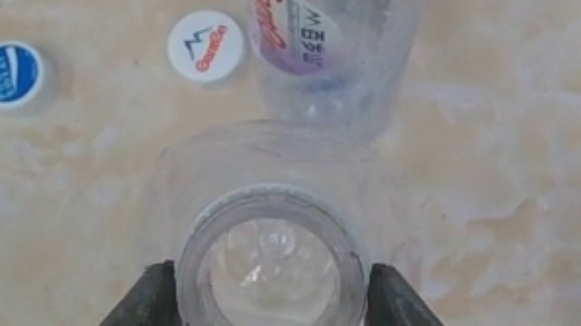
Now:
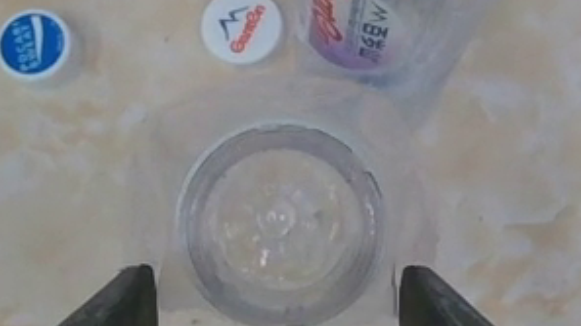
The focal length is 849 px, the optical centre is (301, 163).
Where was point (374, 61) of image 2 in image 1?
[319, 65]
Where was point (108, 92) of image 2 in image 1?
[83, 116]
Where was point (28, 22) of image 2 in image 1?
[3, 53]
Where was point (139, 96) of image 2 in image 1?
[113, 118]
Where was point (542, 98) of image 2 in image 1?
[497, 98]
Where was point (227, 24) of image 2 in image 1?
[192, 45]
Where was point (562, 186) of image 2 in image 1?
[521, 181]
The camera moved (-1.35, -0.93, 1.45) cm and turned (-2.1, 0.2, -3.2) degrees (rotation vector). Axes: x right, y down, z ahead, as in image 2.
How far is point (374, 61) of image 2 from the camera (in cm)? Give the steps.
Match in image 1: (319, 65)
Lens distortion: small
Without the rotation = (319, 65) rotated by (2.1, -0.2, 3.2) degrees = (322, 34)
Parallax in x = 322 − 374 = -52 px
Pixels from centre = 322 − 301 = 21 px
Depth = (focal length × move right − pixels from centre × move ahead) / parallax = (849 × (-1.35) − 21 × 1.45) / (-52) = (-1146.15 − 30.45) / (-52) = -1176.6 / (-52) = 22.6 cm
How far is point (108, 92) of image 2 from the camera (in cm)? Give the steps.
Match in image 1: (83, 116)
Lens distortion: small
Without the rotation = (83, 116) rotated by (2.1, -0.2, 3.2) degrees = (83, 72)
Parallax in x = 83 − 108 = -25 px
Pixels from centre = 83 − 301 = -218 px
Depth = (focal length × move right − pixels from centre × move ahead) / parallax = (849 × (-1.35) − (-218) × 1.45) / (-25) = (-1146.15 − (-316.1)) / (-25) = -830.05 / (-25) = 33.2 cm
